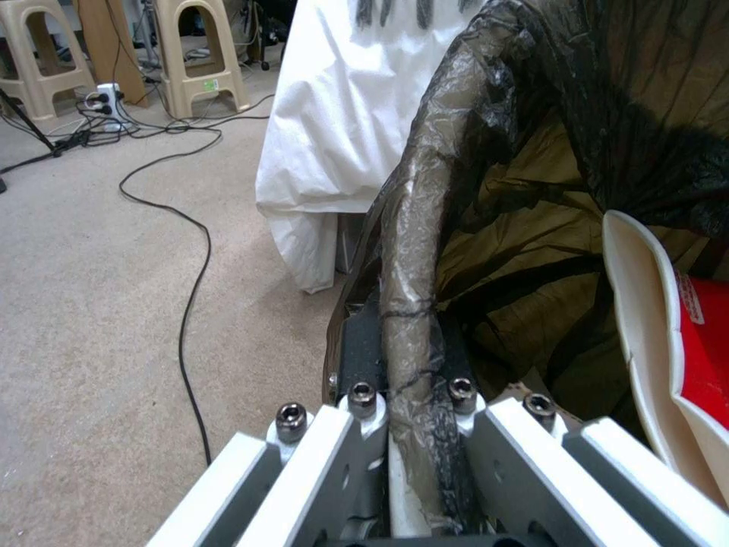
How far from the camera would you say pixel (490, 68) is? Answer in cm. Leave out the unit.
13.9
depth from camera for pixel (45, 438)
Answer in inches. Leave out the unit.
21.0
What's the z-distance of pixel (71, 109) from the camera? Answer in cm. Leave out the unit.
168.6
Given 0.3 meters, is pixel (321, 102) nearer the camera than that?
No.
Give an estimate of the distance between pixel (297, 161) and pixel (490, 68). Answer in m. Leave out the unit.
0.429
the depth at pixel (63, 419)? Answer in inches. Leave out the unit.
21.8
